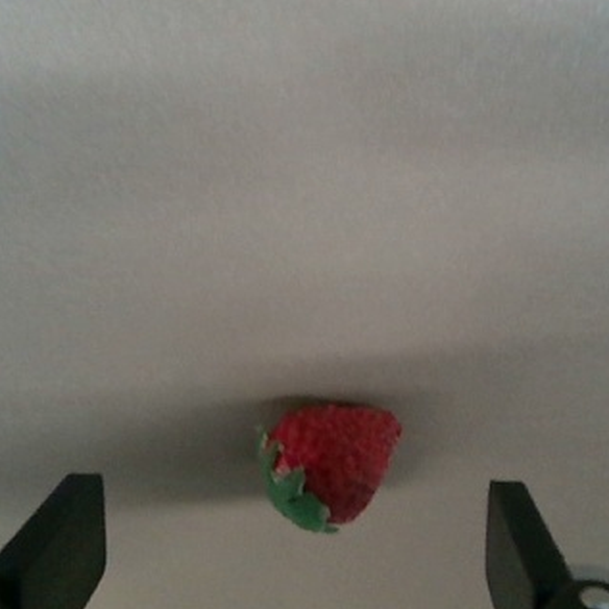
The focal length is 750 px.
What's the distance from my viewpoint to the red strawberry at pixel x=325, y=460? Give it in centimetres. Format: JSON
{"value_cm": 17.6}
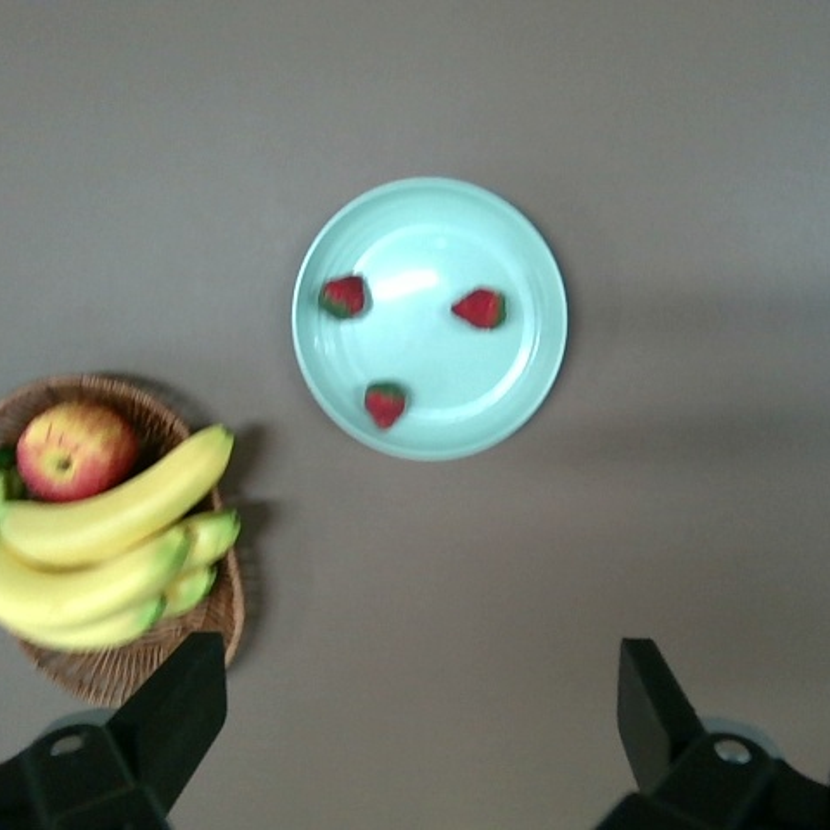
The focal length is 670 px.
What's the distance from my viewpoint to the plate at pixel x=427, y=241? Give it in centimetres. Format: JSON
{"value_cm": 48.9}
